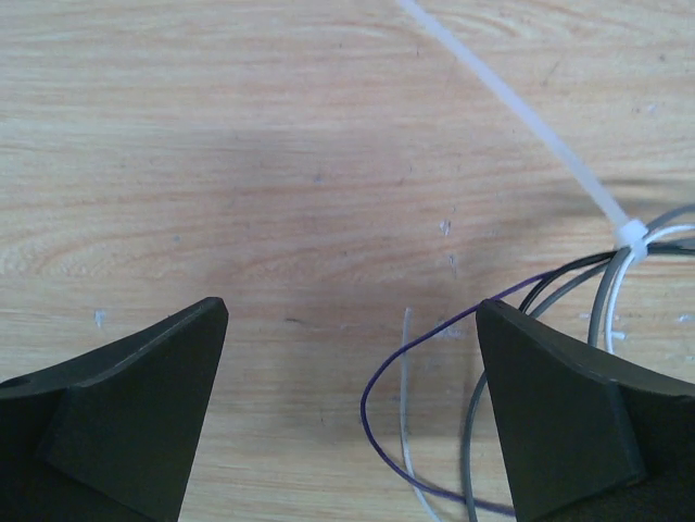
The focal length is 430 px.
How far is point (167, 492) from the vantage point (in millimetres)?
104

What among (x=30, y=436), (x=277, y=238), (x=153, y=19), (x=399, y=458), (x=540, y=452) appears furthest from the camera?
(x=153, y=19)

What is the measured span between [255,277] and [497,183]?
11.1 centimetres

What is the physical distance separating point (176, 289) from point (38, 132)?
0.11 m

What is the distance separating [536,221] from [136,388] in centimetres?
15.9

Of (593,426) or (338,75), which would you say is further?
(338,75)

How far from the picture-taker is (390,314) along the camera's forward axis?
17.2cm

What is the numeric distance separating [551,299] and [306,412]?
0.11 meters

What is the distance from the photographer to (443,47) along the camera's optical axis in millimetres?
202

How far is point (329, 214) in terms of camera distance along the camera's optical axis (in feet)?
0.60

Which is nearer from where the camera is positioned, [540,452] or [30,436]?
[30,436]

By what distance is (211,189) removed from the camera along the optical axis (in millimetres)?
190

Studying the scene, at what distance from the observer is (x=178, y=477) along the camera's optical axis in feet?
0.36

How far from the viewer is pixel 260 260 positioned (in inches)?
7.12

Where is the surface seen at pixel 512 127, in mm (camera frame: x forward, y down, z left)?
(189, -60, -73)

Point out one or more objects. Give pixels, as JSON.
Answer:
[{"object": "zip tie", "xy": [528, 112]}]

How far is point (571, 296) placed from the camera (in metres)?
0.17

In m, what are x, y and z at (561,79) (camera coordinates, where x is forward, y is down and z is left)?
(0.194, -0.084, -0.098)
